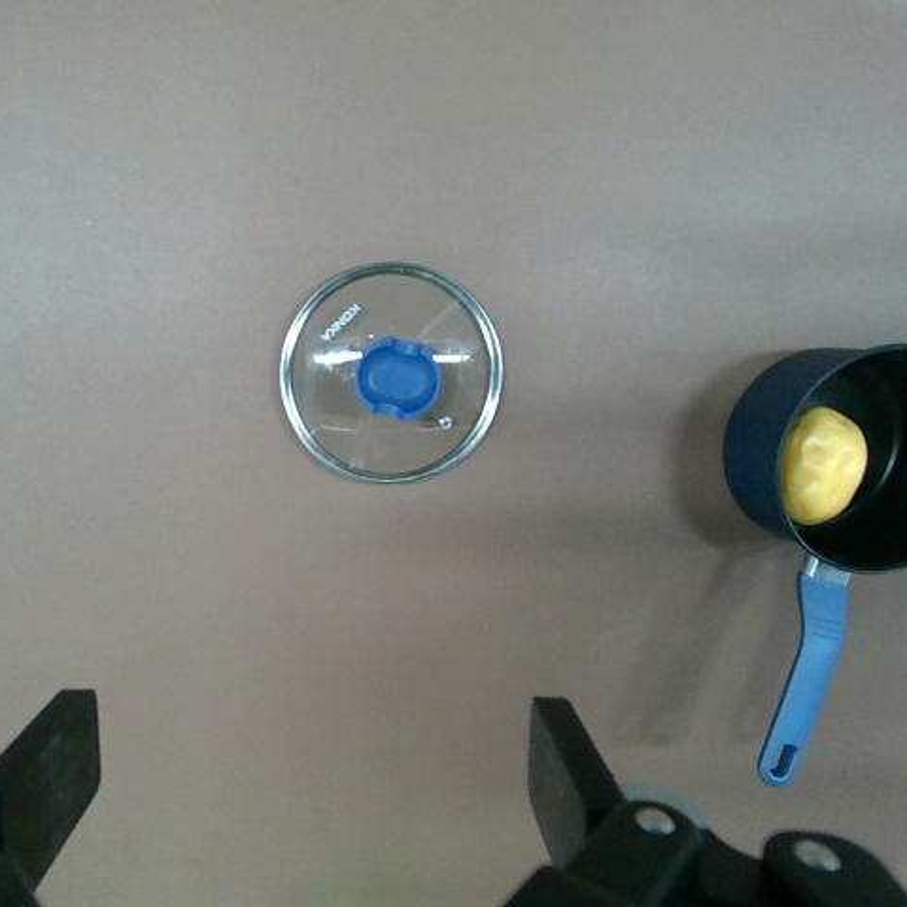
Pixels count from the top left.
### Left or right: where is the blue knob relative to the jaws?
right

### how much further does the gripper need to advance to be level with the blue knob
roughly 36.9 centimeters

